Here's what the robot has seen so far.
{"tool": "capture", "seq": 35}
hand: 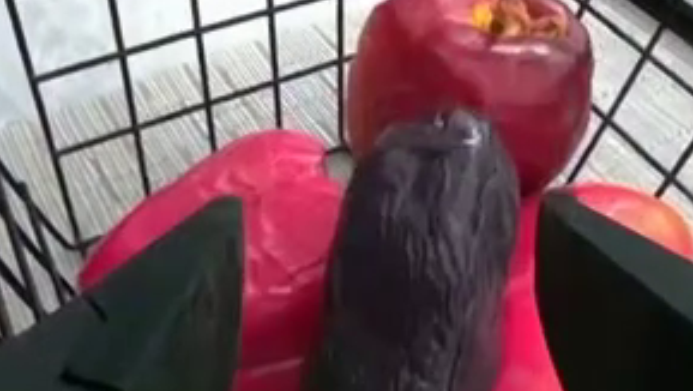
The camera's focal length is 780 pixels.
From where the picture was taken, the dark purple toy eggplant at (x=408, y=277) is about 15 cm away.
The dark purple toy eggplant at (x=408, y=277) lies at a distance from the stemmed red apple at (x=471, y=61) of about 8 cm.
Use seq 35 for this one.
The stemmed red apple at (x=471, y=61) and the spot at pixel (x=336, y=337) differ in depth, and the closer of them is the spot at pixel (x=336, y=337).
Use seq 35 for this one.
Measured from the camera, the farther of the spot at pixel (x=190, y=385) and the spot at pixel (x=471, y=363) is the spot at pixel (x=471, y=363).
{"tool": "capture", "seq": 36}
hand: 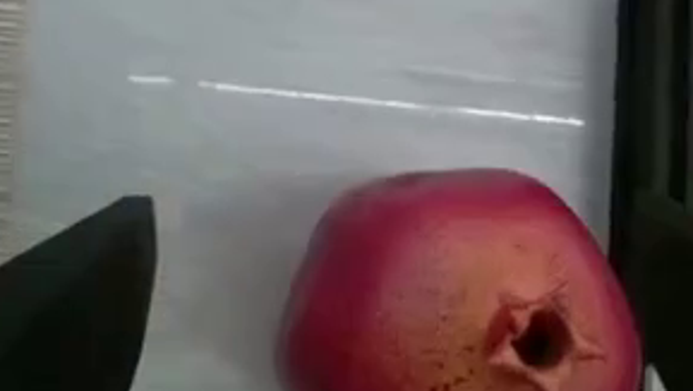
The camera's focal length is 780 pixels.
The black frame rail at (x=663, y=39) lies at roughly 25 cm from the camera.
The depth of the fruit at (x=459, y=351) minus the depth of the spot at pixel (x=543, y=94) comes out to -9 cm.
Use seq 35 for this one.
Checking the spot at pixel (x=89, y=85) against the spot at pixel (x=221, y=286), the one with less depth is the spot at pixel (x=221, y=286).
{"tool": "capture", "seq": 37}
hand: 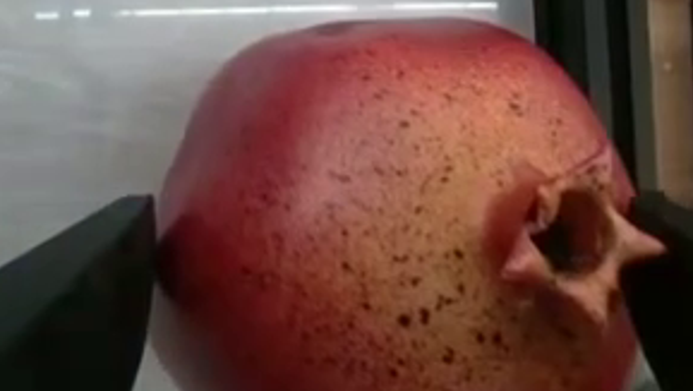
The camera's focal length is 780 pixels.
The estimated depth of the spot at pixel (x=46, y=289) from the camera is 8 cm.
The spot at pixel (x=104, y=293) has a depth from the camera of 9 cm.
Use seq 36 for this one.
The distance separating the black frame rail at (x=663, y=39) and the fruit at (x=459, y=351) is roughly 15 cm.
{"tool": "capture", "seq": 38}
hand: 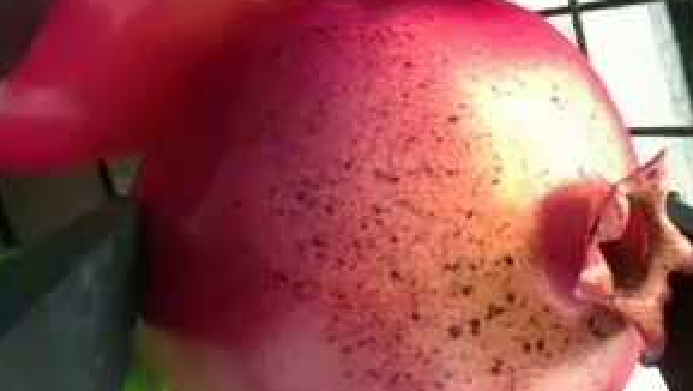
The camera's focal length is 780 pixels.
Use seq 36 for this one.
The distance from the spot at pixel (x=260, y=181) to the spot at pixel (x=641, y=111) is 13 cm.
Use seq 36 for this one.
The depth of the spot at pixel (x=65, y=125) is 20 cm.
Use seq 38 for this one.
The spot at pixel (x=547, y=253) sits 9 cm from the camera.
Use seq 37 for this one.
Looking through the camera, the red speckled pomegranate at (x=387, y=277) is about 10 cm away.
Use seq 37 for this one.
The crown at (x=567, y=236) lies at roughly 10 cm from the camera.
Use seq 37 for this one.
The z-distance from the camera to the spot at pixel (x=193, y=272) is 10 cm.
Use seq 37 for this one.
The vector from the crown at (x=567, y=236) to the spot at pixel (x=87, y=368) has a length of 6 cm.
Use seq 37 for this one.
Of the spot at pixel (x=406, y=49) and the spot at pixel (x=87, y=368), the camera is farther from the spot at pixel (x=406, y=49).
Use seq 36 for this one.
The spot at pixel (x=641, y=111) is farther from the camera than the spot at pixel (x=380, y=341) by 9 cm.
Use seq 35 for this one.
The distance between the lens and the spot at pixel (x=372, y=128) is 23 cm.
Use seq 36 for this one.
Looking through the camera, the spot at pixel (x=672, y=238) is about 9 cm away.
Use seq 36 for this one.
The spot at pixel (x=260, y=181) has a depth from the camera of 22 cm.
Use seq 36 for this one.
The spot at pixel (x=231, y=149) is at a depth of 22 cm.
